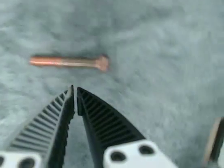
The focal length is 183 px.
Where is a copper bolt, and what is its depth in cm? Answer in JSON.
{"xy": [67, 61], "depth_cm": 17.9}
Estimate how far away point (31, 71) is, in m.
0.18
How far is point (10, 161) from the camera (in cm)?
6.9
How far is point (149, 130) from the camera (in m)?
0.19
